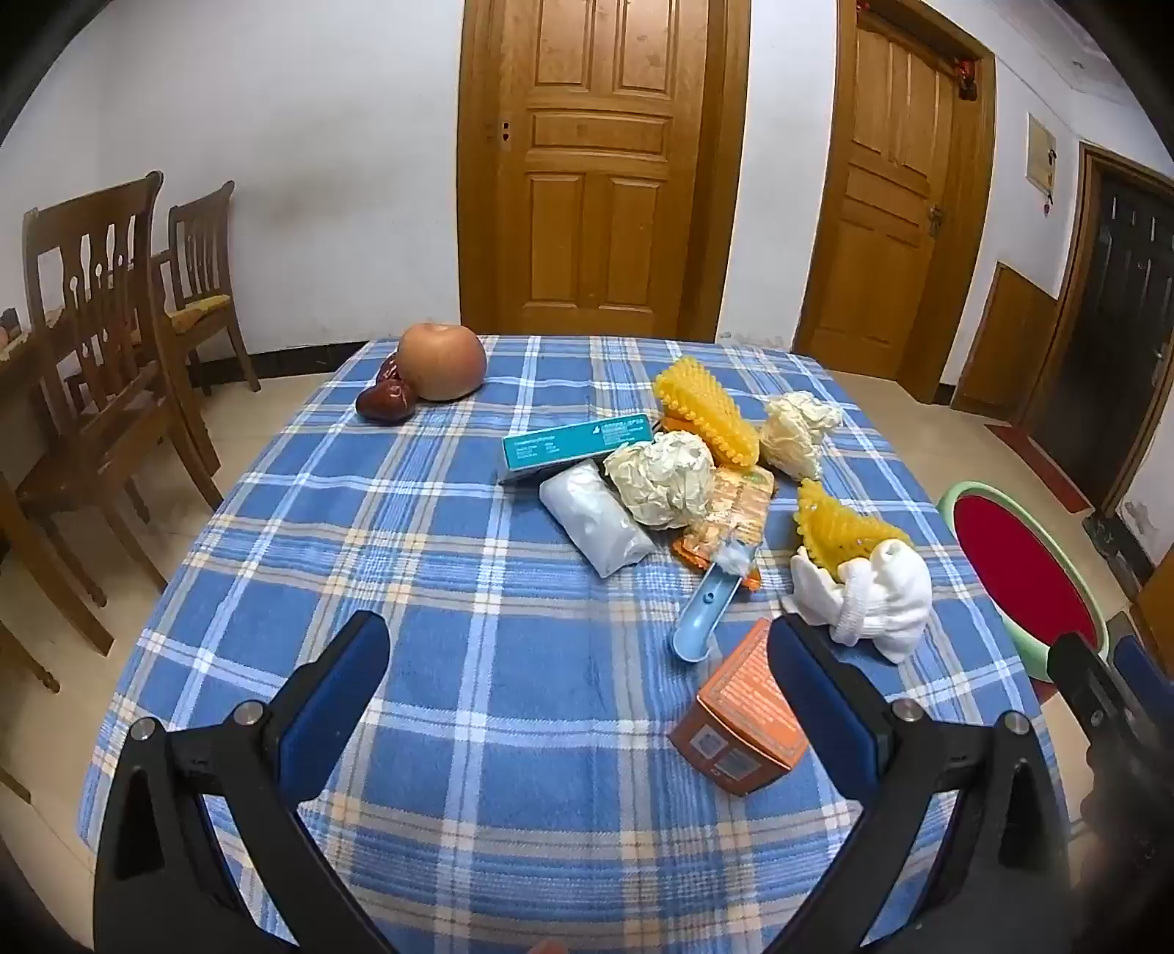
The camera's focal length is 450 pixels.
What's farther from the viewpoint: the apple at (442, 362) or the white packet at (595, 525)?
The apple.

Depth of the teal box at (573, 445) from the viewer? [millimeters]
251 millimeters.

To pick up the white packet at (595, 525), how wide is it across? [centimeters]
3.2 centimeters.

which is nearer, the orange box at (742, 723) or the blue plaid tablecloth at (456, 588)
The orange box.

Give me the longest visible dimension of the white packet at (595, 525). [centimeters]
6.5 centimeters.

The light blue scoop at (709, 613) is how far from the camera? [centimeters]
20.0 centimeters.

